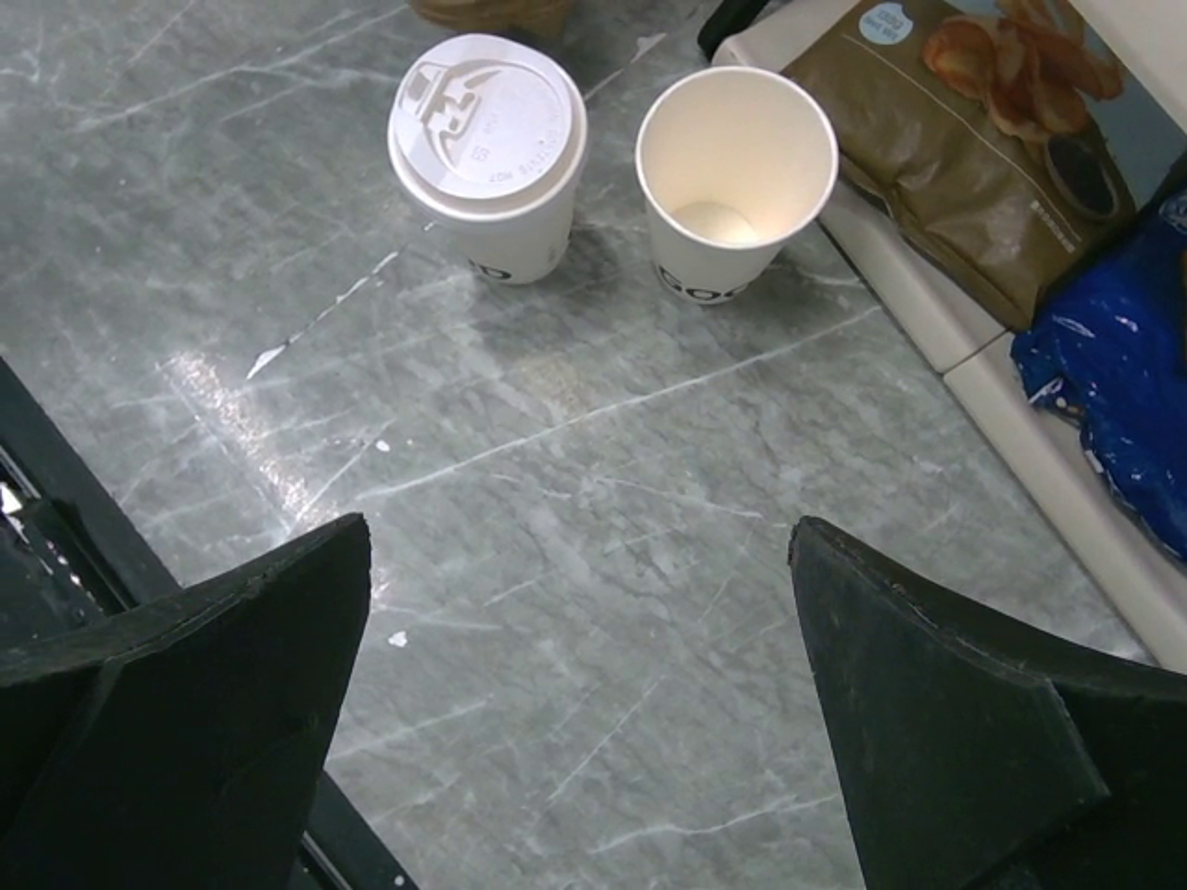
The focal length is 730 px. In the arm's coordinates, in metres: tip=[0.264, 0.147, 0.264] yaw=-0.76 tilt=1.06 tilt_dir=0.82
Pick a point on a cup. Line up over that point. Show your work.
Cup: pixel (735, 149)
Where the gripper would land: (608, 560)
Offset right in the image ≈ 0.067 m
Offset up in the image ≈ 0.206 m
Image right, in the arm's axes = (cos(yaw), sin(yaw)) = (cos(-0.76), sin(-0.76)) = (0.725, -0.689)
Image up, in the arm's axes = (-sin(yaw), cos(yaw)) = (0.689, 0.725)
Move = offset right * image right + offset up * image up = 0.067 * (0.725, -0.689) + 0.206 * (0.689, 0.725) = (0.191, 0.103) m
Goal = tip + move = (0.264, 0.147) + (0.191, 0.103) = (0.455, 0.250) m
Length of the move = sqrt(0.191^2 + 0.103^2) = 0.217 m
Lined up already (within 0.02 m)? 0.217 >= 0.02, so no
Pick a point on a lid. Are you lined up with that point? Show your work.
Lid: pixel (485, 112)
Where the gripper would land: (608, 560)
Offset right in the image ≈ -0.052 m
Offset up in the image ≈ 0.191 m
Image right, in the arm's axes = (cos(yaw), sin(yaw)) = (cos(-0.76), sin(-0.76)) = (0.725, -0.689)
Image up, in the arm's axes = (-sin(yaw), cos(yaw)) = (0.689, 0.725)
Move = offset right * image right + offset up * image up = -0.052 * (0.725, -0.689) + 0.191 * (0.689, 0.725) = (0.094, 0.174) m
Goal = tip + move = (0.264, 0.147) + (0.094, 0.174) = (0.358, 0.321) m
Length of the move = sqrt(0.094^2 + 0.174^2) = 0.198 m
Lined up (within 0.02 m)? 0.198 >= 0.02, so no
